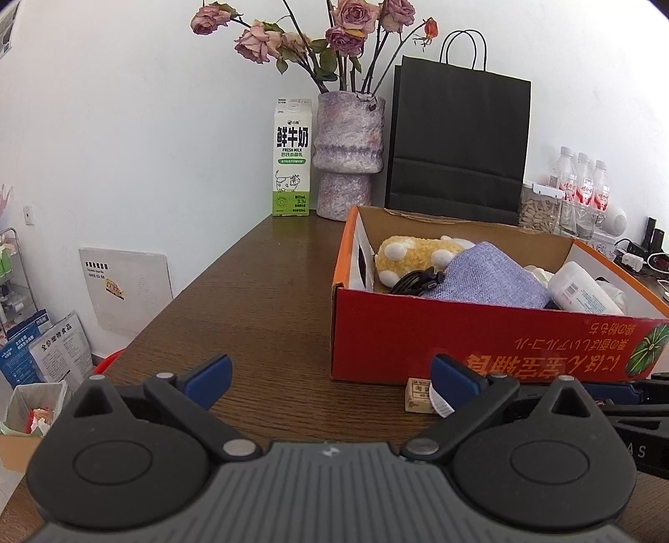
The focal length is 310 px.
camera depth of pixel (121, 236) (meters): 0.784
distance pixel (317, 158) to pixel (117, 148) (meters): 0.610
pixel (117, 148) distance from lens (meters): 0.670
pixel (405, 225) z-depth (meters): 0.378
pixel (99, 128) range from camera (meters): 0.646
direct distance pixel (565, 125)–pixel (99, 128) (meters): 1.237
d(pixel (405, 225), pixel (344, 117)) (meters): 0.247
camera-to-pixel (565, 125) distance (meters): 0.509
